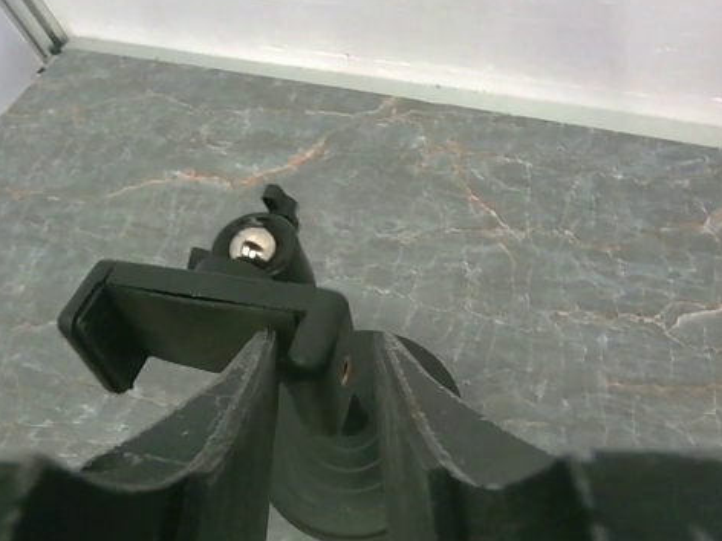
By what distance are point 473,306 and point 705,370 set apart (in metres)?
0.119

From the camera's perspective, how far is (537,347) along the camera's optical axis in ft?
1.068

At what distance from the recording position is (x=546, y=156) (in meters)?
0.395

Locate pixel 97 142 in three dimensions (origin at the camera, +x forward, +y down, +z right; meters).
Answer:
(0.501, -0.110, -0.227)

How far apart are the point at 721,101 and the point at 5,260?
51.5cm

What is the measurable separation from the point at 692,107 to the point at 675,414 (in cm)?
21.3

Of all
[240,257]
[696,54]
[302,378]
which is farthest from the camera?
[696,54]

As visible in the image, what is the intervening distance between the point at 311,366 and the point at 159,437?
0.172 feet

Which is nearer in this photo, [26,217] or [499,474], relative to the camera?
[499,474]

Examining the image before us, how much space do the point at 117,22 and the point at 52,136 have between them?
0.148 meters

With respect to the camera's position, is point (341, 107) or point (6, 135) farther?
point (6, 135)

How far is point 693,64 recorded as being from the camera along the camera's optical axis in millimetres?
375

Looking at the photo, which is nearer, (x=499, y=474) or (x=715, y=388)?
(x=499, y=474)

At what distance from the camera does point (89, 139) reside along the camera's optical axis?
506 mm

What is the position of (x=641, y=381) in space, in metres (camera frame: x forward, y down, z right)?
(0.306, 0.056, 0.141)

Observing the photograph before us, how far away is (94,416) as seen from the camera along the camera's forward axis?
1.165 ft

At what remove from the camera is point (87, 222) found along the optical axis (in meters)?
0.449

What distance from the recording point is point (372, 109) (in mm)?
454

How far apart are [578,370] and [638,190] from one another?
126mm

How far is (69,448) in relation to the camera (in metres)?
0.347

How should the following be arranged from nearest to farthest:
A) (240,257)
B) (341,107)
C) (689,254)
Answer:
(240,257)
(689,254)
(341,107)

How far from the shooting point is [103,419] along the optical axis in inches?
13.88

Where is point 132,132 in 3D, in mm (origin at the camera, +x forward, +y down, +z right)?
(499, -118, -195)
